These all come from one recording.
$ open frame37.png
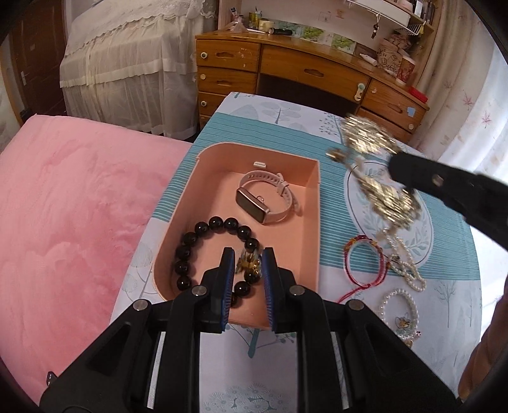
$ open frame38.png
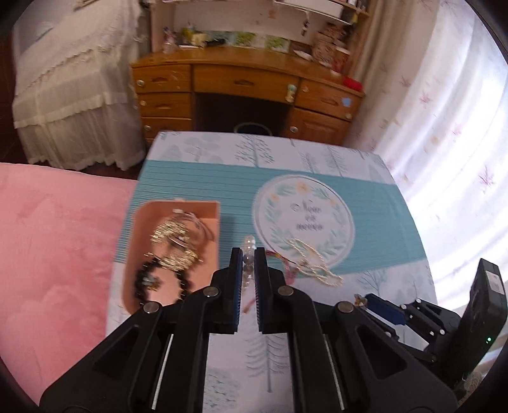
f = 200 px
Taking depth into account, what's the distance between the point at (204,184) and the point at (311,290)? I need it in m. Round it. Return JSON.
{"estimate_m": 0.27}
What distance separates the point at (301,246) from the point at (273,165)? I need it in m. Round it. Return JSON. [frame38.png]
{"estimate_m": 0.19}
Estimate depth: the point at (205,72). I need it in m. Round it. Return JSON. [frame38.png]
{"estimate_m": 0.75}
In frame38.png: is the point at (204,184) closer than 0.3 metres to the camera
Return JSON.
{"estimate": false}
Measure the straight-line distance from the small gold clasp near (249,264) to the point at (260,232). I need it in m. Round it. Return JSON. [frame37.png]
{"estimate_m": 0.04}
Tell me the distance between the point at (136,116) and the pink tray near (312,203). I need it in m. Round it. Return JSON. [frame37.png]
{"estimate_m": 1.35}
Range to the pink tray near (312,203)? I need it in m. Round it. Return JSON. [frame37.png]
{"estimate_m": 0.19}
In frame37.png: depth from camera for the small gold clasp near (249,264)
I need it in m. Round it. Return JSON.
{"estimate_m": 0.18}
